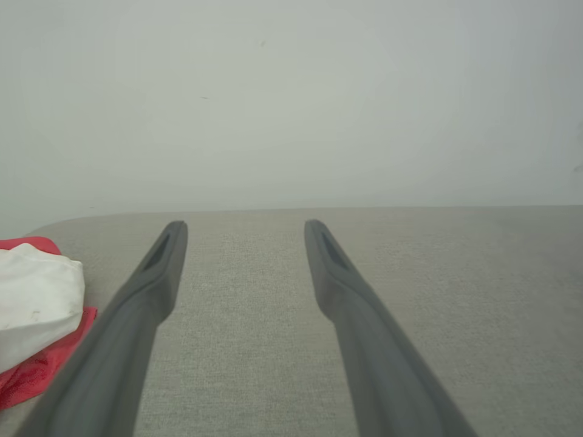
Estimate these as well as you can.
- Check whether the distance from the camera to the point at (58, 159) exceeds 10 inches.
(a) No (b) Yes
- (b)
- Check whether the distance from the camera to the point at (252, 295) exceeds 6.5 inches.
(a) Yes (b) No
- (a)
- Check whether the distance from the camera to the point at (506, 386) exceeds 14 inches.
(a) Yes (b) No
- (b)
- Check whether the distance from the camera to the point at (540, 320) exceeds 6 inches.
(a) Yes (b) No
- (a)
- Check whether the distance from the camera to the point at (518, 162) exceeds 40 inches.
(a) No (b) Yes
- (a)
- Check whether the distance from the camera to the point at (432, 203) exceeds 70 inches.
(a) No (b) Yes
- (a)
